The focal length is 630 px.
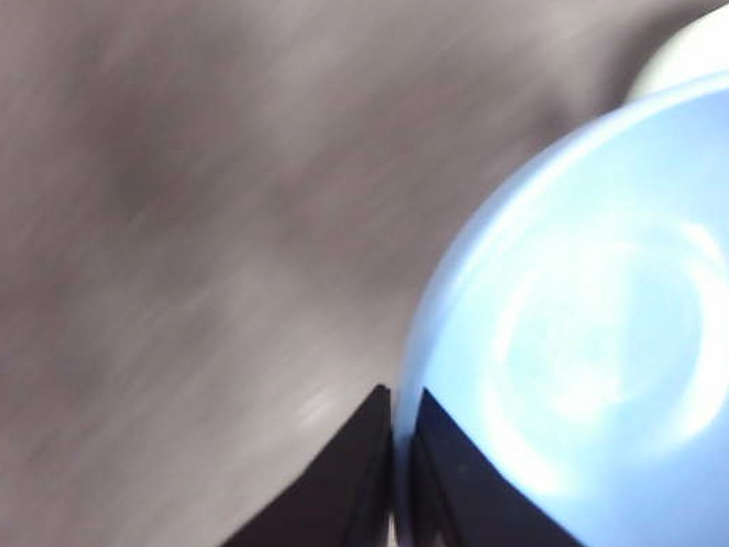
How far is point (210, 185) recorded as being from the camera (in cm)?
24.5

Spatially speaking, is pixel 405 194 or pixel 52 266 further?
pixel 405 194

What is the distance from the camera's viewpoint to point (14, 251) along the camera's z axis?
23.0 centimetres

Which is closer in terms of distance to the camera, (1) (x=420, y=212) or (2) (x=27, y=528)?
(2) (x=27, y=528)

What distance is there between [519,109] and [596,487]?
176 millimetres

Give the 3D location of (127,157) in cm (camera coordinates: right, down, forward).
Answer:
(-8.8, -4.3, 24.0)

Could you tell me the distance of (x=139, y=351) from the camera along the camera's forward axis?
0.234 metres

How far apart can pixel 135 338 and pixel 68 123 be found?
83mm

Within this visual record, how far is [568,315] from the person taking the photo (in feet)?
0.491

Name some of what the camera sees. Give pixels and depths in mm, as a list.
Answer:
- bowl (629, 348): 153 mm

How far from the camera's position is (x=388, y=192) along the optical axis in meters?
0.259

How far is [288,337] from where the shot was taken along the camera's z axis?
24.3cm

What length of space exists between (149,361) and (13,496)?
0.060 meters

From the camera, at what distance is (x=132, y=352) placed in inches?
9.19

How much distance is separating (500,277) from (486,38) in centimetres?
17.2

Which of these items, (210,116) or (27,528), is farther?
(210,116)

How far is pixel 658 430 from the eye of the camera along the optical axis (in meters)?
0.153

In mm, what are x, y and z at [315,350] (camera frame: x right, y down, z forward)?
(-19, 29, 244)
